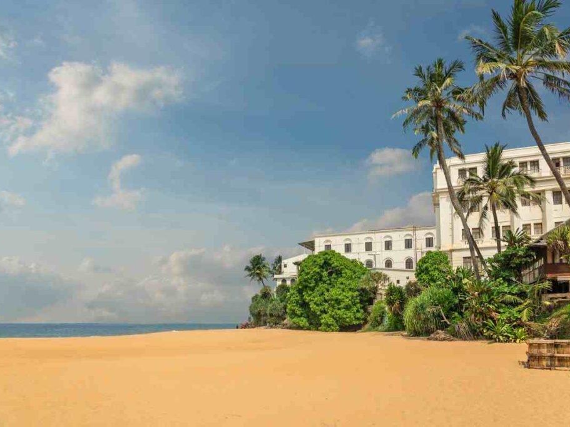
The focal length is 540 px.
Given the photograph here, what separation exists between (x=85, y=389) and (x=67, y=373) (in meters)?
3.25

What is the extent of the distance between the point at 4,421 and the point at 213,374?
6.47m

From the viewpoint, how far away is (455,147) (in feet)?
122

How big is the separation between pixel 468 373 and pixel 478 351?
23.1 ft

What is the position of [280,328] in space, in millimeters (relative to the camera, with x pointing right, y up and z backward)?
(-461, -12343, -58235)

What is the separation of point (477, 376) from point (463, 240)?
47.2m

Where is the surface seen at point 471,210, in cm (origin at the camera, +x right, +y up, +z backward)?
(1348, 18, -3905)

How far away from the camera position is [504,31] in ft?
91.6

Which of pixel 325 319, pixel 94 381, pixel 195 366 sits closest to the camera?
pixel 94 381

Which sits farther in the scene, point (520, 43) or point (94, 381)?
point (520, 43)

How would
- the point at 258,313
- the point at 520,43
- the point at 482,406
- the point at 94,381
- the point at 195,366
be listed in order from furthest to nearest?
the point at 258,313, the point at 520,43, the point at 195,366, the point at 94,381, the point at 482,406

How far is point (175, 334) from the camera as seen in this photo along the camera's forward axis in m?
44.1

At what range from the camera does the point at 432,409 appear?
10.1 m

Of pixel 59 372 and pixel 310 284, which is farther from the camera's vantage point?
pixel 310 284

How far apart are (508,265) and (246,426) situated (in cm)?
2541

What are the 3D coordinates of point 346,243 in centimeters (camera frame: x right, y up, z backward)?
(908, -441, -7941)

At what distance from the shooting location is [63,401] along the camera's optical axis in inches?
440

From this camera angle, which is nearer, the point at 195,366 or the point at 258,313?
the point at 195,366

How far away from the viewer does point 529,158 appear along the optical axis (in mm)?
57417

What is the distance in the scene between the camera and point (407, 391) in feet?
39.4

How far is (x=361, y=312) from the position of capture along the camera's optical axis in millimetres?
49600

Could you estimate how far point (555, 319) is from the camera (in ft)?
77.5

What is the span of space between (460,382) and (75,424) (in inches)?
344
